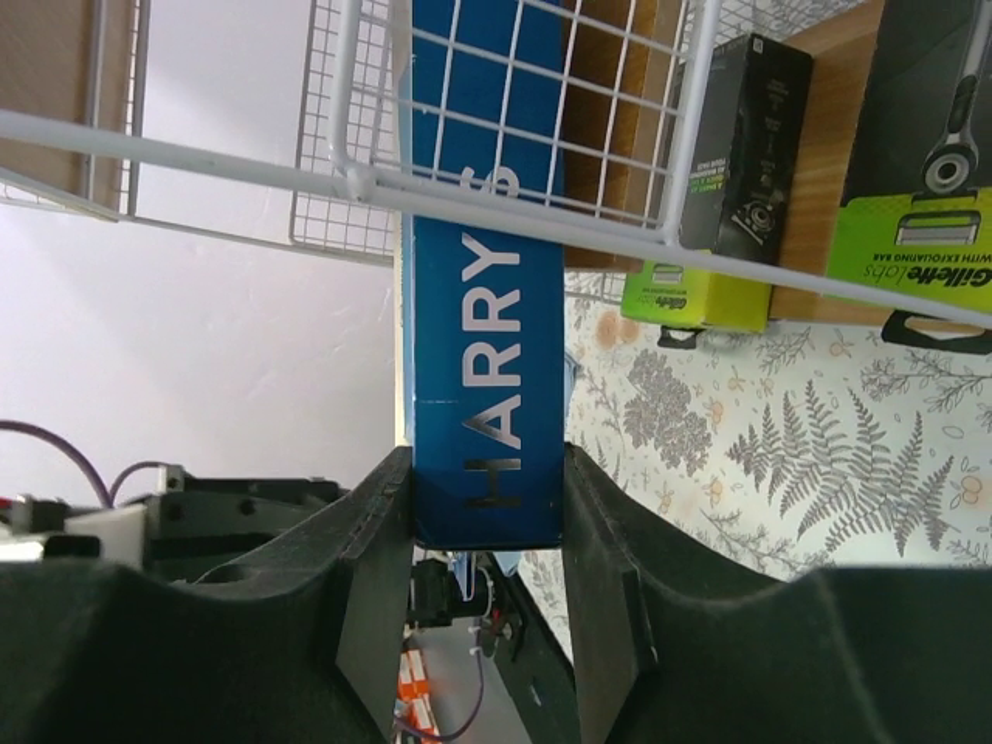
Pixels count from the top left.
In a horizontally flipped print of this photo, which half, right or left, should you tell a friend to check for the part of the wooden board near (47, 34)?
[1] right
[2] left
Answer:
1
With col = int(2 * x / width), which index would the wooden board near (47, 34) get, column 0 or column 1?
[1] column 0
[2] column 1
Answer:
1
